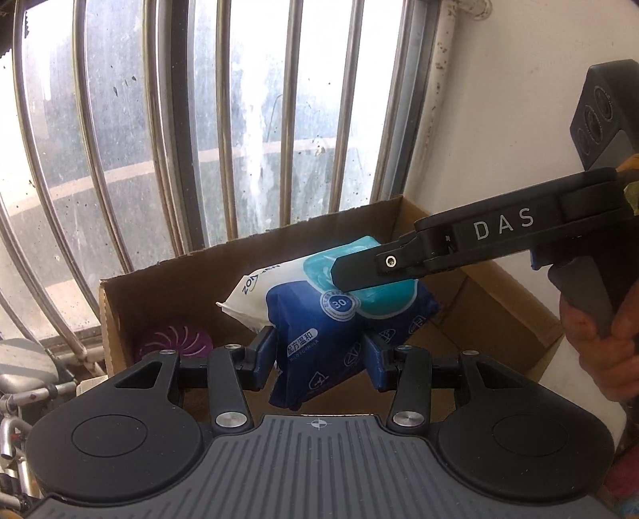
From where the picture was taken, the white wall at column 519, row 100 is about 19 in away.
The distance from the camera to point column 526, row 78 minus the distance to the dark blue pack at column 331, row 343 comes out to 13 in.
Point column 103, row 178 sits 16 in from the camera.
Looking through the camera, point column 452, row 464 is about 2 in away.
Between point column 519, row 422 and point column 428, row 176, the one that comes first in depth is point column 519, row 422.
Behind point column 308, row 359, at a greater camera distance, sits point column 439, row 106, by 21 in.
